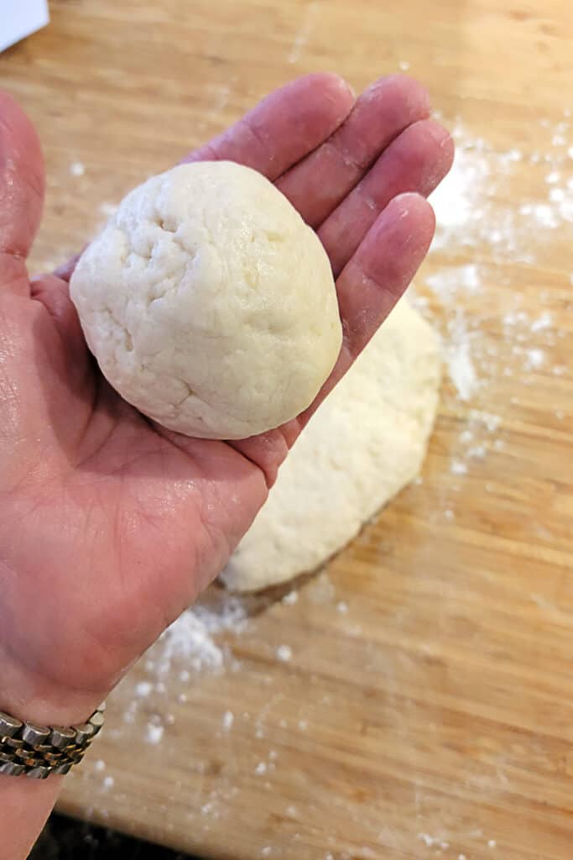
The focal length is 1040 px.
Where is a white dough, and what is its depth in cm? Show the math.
Pixel: (347, 458)
Edges: (254, 589), (432, 331)
Apparent size = √((432 − 254)² + (589 − 331)²) = 313 px
Real size ≈ 13.0 cm
Distance from the camera = focal length × real size ÷ apparent size = 1040 × 13.0 ÷ 313 = 43.2 cm
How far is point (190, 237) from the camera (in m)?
0.335
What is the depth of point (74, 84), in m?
0.516
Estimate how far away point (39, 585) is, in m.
0.333
